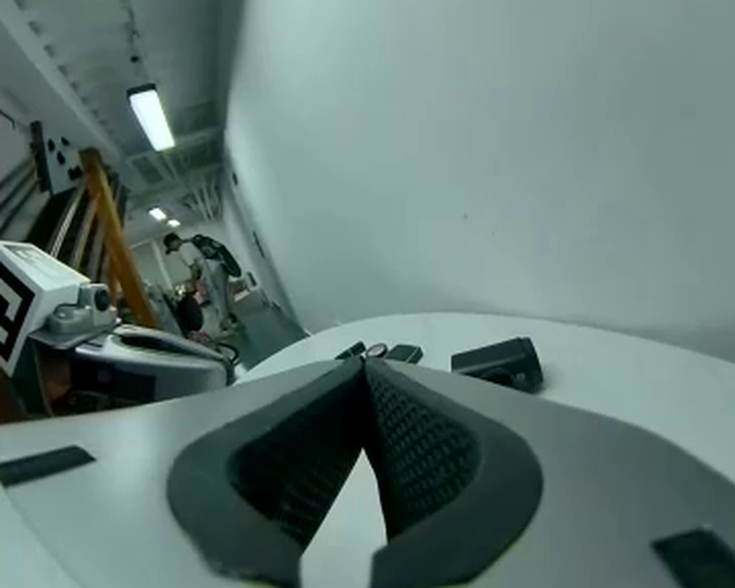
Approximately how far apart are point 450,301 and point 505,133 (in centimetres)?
45.4

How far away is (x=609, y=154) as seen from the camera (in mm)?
300

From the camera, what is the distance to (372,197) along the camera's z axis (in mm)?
854

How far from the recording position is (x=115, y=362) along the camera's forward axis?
0.170 meters

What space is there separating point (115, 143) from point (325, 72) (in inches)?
119.28

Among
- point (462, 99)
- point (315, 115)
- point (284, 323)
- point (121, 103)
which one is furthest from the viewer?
point (284, 323)

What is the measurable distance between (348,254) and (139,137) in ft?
9.599

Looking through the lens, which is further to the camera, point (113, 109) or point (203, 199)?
point (203, 199)

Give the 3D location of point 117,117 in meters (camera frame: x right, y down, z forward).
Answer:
(-2.252, -1.417, 1.970)

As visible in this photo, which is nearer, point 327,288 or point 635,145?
point 635,145

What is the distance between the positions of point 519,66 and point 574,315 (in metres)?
0.412

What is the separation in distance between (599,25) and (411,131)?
1.346 ft

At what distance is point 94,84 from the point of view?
1448 mm

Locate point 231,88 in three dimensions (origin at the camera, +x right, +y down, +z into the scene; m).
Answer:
(-0.975, -1.384, 1.725)

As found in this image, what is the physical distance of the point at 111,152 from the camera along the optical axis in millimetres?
2283

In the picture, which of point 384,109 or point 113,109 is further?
point 113,109

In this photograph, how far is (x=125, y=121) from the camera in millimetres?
2087

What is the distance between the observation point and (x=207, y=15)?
127.8 centimetres

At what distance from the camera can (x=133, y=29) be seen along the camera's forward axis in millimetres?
1138

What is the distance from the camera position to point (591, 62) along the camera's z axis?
0.250m

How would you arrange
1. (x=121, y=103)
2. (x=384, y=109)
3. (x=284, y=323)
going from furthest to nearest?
(x=284, y=323), (x=121, y=103), (x=384, y=109)

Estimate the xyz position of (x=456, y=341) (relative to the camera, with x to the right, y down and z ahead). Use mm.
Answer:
(179, 101, 628)

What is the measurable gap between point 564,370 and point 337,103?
2.719ft
